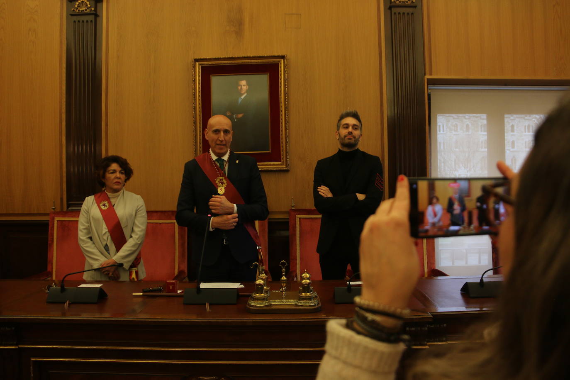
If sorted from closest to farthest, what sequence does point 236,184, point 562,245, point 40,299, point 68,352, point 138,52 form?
point 562,245
point 68,352
point 40,299
point 236,184
point 138,52

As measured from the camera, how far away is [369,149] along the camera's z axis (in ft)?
13.0

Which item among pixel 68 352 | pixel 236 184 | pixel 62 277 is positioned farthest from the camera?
pixel 62 277

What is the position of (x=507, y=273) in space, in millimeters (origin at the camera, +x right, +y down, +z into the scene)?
(244, 91, 439)

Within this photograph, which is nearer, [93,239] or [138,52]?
[93,239]

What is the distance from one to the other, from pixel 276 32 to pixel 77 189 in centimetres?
253

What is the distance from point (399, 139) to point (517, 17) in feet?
5.64

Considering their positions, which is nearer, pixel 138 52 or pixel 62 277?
pixel 62 277

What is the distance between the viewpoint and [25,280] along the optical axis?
2.62 meters

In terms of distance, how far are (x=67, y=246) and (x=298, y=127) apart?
236cm

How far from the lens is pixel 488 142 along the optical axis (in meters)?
4.26

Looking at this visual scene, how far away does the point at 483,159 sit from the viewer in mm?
4273

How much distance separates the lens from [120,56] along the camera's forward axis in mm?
4047

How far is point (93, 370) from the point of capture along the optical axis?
1706mm

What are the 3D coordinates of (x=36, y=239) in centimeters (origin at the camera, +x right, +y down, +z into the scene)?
(-252, 50, 407)

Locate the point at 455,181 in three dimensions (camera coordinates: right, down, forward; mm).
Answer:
(279, -15, 657)

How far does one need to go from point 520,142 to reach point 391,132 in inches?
58.2

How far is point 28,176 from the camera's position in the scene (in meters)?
4.12

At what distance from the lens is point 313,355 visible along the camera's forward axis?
1.67 metres

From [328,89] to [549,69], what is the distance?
7.27 ft

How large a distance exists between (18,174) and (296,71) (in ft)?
9.96

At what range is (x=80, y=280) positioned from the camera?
2.54 m

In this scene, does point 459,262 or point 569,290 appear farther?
point 459,262
